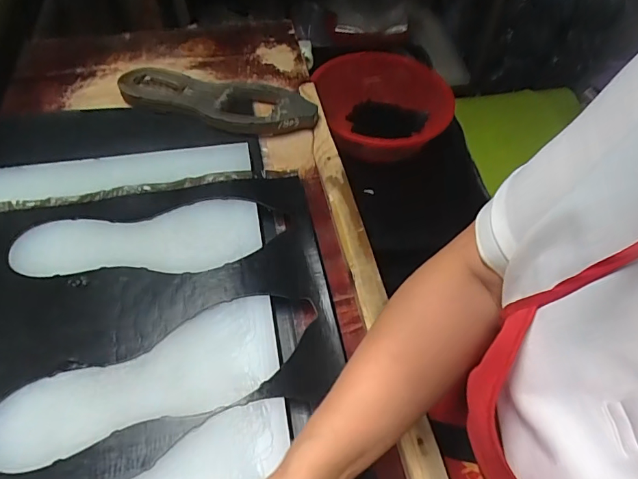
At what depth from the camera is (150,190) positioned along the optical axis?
0.563 meters

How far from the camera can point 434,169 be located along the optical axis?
1.248 metres

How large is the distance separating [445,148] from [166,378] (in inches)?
39.53

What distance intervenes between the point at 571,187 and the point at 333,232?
34.2 centimetres

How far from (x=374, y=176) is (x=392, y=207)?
0.113 meters

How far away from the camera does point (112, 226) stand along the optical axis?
1.735ft

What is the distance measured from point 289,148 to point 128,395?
392mm

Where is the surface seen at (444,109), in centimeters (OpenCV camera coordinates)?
(33.7, -35.0, 122.1)

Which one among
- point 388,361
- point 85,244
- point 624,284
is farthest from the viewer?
point 85,244

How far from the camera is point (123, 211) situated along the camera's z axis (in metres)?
0.537

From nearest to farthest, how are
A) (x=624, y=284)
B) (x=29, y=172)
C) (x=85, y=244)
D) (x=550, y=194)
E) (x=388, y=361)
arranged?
1. (x=624, y=284)
2. (x=550, y=194)
3. (x=388, y=361)
4. (x=85, y=244)
5. (x=29, y=172)

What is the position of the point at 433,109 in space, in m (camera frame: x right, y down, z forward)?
(0.358, -0.405, 1.420)

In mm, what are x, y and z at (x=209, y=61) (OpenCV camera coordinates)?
(-183, -297, 758)

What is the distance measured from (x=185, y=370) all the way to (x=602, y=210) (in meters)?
0.370

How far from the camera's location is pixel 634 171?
232 mm

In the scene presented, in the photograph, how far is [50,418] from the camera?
16.01 inches

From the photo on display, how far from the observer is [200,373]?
0.436 m

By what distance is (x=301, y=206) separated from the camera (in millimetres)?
583

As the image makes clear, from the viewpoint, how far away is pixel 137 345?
0.450m

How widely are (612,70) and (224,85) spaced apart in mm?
1571

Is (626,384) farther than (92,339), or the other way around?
(92,339)

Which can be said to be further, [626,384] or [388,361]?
[388,361]

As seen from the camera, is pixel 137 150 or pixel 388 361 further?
pixel 137 150
